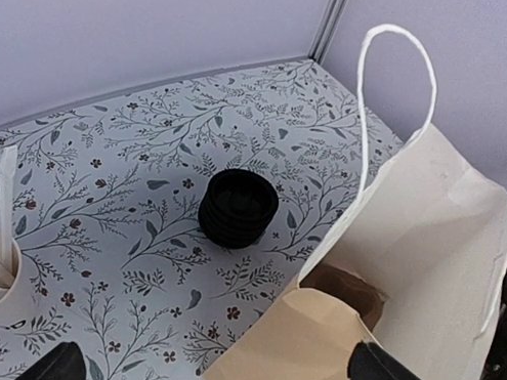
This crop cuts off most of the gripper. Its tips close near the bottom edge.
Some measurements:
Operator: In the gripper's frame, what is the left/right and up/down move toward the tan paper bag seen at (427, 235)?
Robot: 20.4 centimetres right, 8.0 centimetres down
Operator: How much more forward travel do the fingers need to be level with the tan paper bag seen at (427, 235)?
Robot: 18.5 centimetres
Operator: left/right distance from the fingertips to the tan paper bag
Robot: 20.4 centimetres right
